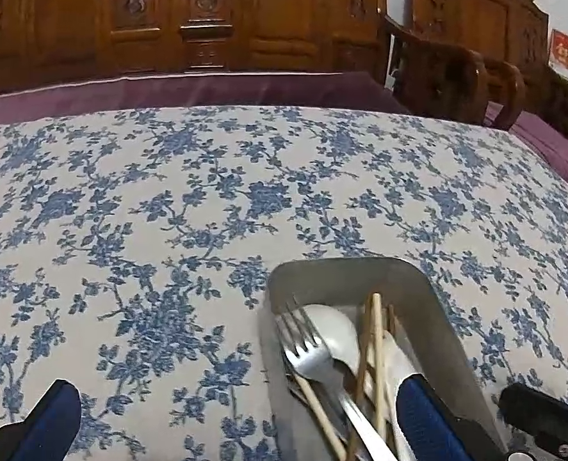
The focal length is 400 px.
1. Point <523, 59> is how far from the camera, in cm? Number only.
131.3
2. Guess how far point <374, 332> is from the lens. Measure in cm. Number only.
26.4
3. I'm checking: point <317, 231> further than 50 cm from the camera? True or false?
false
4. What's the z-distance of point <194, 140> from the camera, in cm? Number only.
51.9
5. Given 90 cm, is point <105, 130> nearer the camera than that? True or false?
true
